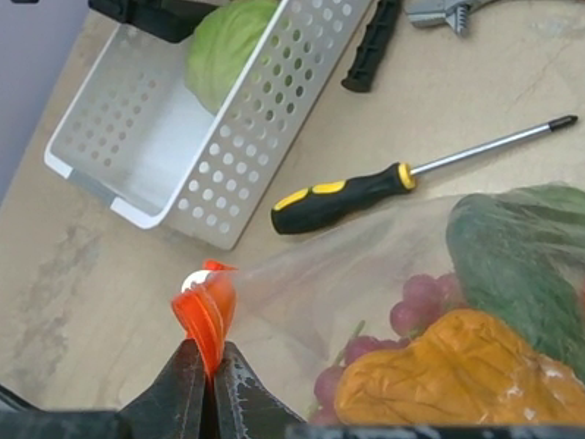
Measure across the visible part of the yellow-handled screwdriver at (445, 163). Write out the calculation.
Actual size ≈ 19.6 cm
Endpoints: (271, 222), (576, 120)
Size in pixels = √((576 − 271)² + (222 − 120)²) = 322 px
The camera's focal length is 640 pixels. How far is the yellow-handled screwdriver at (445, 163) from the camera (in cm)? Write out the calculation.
Distance from the camera = focal length × actual size ÷ size in pixels = 640 × 19.6 ÷ 322 = 39.0 cm
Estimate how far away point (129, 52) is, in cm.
60.9
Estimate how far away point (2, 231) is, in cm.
78.0
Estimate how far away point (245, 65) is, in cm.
44.5
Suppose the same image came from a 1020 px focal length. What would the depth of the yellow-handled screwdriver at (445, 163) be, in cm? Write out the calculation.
Distance from the camera = focal length × actual size ÷ size in pixels = 1020 × 19.6 ÷ 322 = 62.1 cm
